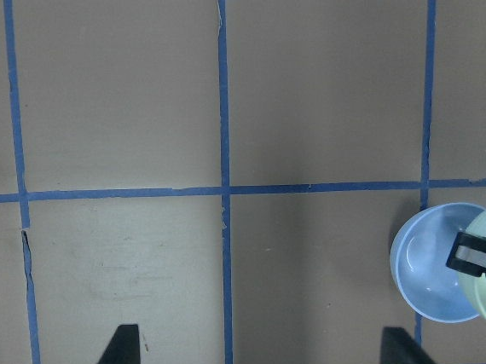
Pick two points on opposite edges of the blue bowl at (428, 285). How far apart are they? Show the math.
Real size ≈ 12.8 cm
Opposite edges: (432, 319), (439, 206)
Size in pixels = √((439 - 432)² + (319 - 206)²) = 113 px
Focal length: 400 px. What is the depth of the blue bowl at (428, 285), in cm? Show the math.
Depth = focal length · real size / size in pixels = 400 · 12.8 / 113 = 45.3 cm
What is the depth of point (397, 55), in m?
0.458
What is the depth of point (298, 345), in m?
0.502
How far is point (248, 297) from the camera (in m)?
0.493
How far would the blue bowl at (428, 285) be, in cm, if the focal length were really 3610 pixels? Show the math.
Depth = focal length · real size / size in pixels = 3610 · 12.8 / 113 = 408.9 cm
